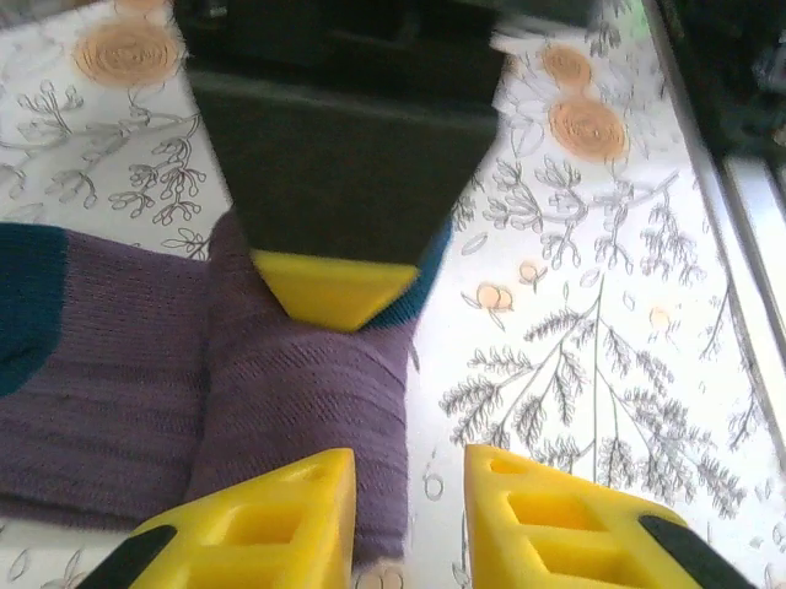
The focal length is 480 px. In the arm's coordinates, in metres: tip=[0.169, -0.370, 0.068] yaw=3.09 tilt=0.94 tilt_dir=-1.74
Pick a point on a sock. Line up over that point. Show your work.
Sock: pixel (105, 379)
Spot straight below the gripper: (394, 480)
Gap right in the image ≈ -0.079 m
Gap up in the image ≈ 0.028 m
Image right, in the arm's axes = (cos(yaw), sin(yaw)) = (cos(3.09), sin(3.09)) = (-0.999, 0.052)
Image up, in the arm's axes = (-sin(yaw), cos(yaw)) = (-0.052, -0.999)
Move = gap right × image right + gap up × image up = -0.079 × (-0.999, 0.052) + 0.028 × (-0.052, -0.999) = (0.077, -0.032) m
Target = tip + move = (0.169, -0.370) + (0.077, -0.032) = (0.246, -0.402) m
Length of the move = √(0.077² + (-0.032)²) = 0.083 m
Lined up to begin with (within 0.02 m)? 0.083 ≥ 0.02, so no
